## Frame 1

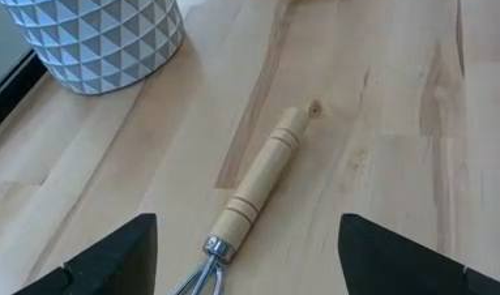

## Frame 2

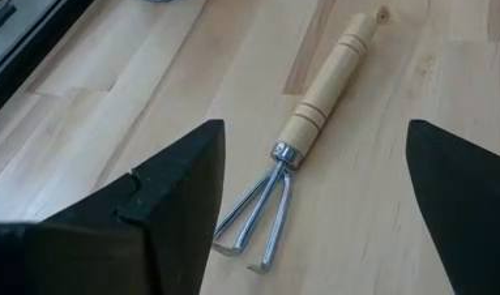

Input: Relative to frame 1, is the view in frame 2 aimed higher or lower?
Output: Lower.
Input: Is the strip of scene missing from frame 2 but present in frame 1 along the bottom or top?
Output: Top.
